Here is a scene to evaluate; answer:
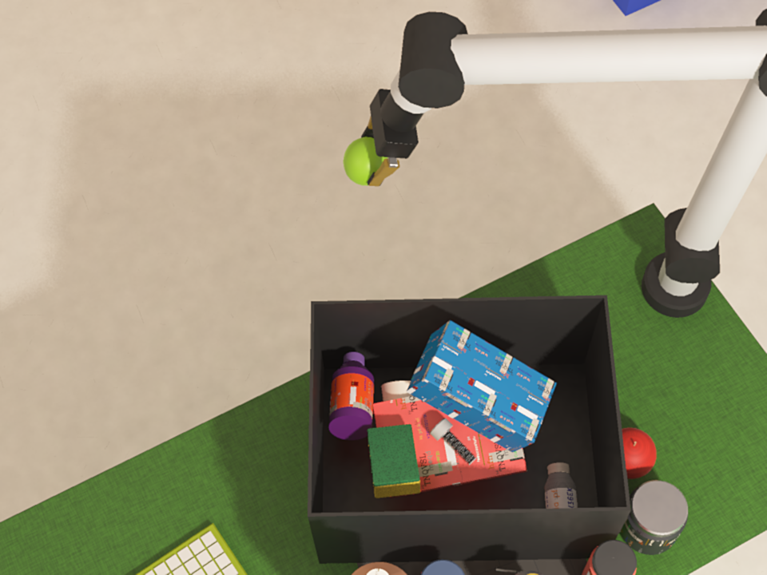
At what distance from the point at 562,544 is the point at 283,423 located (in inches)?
17.61

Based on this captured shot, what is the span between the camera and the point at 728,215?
5.449 feet

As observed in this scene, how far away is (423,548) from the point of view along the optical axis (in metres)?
1.660

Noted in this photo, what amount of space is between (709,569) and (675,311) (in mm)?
735

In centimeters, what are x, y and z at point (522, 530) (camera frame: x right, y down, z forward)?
(17.9, 31.5, 159.3)

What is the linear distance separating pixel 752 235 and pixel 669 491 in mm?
1190

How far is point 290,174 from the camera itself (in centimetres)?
280.4

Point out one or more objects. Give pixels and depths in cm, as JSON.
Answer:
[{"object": "sponge", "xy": [393, 461], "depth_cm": 163.2}, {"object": "bolt", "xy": [452, 440], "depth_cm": 166.4}]

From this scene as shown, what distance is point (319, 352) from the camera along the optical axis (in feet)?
5.794

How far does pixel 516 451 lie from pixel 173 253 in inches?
49.90

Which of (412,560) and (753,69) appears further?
(412,560)

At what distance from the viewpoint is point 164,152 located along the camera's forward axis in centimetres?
283.9

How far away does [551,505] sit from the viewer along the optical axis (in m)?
1.714

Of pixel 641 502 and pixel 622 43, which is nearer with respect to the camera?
pixel 622 43

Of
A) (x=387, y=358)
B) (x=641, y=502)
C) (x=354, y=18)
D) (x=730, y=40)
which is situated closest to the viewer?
(x=730, y=40)

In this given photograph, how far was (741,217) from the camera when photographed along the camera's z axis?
2.728 m

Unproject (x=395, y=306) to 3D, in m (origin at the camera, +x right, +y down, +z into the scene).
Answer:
(0.017, 0.026, 1.674)

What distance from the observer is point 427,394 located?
1612 mm
